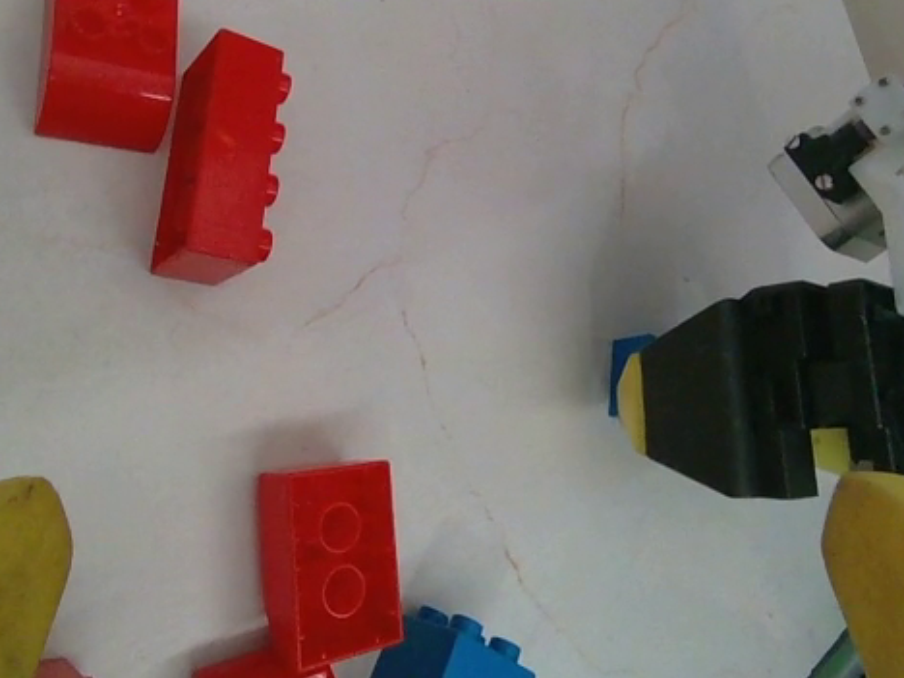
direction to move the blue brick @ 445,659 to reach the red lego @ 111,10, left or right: left
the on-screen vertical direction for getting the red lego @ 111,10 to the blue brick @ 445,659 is down
